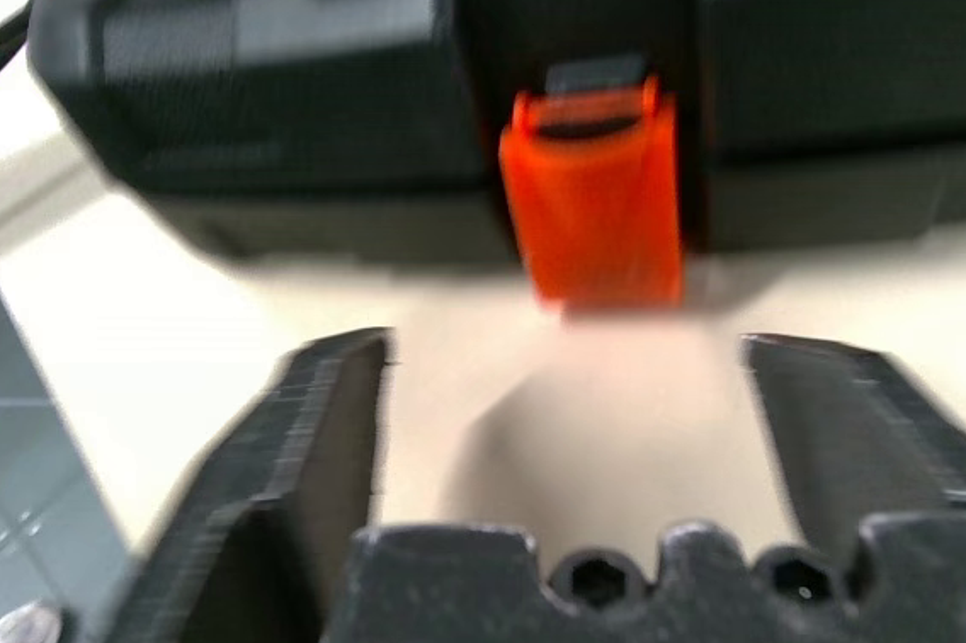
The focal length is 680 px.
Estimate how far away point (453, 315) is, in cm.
14.1
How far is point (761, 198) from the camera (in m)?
0.107
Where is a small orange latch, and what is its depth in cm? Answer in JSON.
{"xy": [587, 157], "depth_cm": 9.9}
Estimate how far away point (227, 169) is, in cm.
12.6
